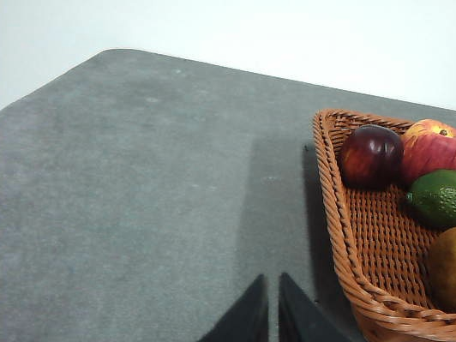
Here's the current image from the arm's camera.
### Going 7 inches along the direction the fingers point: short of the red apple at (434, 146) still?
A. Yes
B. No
A

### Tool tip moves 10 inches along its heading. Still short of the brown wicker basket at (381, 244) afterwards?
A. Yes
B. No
B

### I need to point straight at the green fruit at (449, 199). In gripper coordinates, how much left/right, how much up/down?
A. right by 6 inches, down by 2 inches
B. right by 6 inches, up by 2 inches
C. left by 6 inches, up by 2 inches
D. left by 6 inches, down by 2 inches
A

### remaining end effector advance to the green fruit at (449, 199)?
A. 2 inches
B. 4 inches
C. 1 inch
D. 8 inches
D

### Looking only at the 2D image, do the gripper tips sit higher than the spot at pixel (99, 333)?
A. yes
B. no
A

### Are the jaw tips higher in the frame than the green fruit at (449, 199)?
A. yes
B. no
B

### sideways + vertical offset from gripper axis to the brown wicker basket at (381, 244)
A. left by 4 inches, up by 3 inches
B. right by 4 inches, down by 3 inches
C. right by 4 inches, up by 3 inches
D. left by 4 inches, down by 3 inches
B

